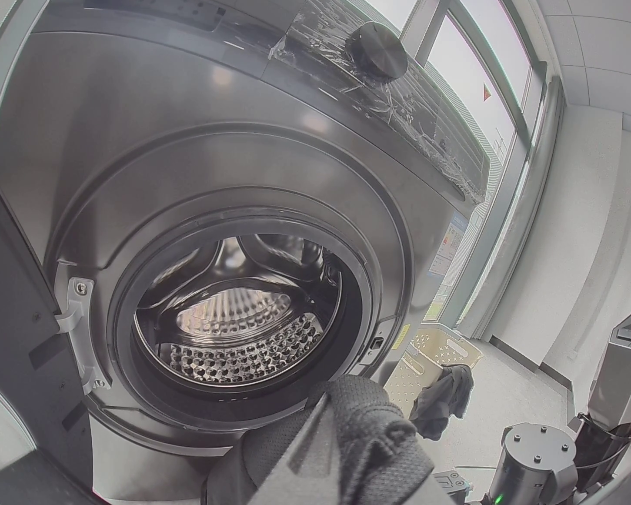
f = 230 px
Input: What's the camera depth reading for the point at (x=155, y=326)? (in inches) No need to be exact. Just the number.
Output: 17
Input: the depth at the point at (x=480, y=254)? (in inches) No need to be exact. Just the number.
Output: 64
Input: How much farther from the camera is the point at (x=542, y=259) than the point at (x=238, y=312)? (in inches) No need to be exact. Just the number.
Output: 35
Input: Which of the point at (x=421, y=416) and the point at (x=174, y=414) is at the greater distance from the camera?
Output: point at (x=421, y=416)
